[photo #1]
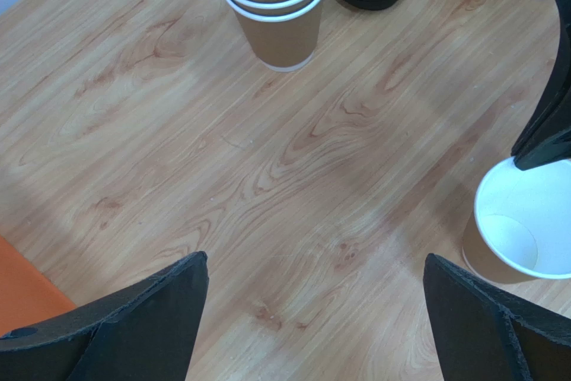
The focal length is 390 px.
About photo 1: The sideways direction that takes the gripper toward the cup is right.
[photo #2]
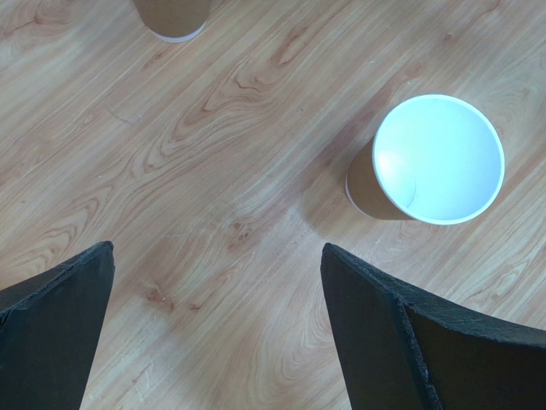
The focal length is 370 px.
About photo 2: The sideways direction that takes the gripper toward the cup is left.
